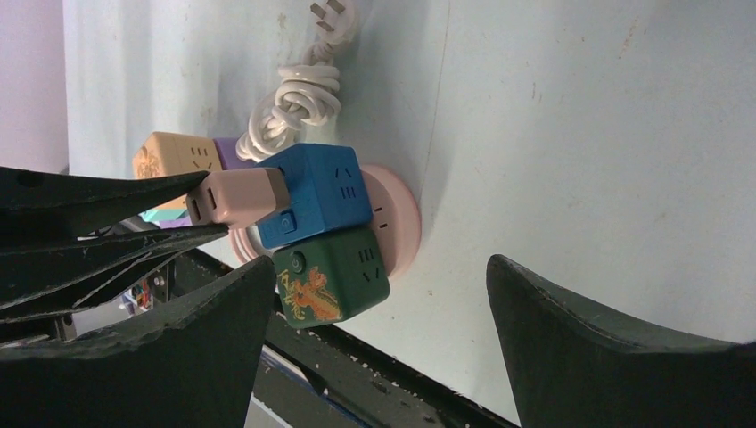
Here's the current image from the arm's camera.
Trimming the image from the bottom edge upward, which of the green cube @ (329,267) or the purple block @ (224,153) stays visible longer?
The purple block.

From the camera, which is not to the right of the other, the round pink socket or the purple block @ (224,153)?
The purple block.

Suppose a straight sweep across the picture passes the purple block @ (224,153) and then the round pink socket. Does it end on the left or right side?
Right.

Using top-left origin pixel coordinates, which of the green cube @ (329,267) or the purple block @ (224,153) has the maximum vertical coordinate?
The green cube.

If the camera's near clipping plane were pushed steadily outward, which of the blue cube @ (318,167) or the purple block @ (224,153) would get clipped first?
The blue cube.

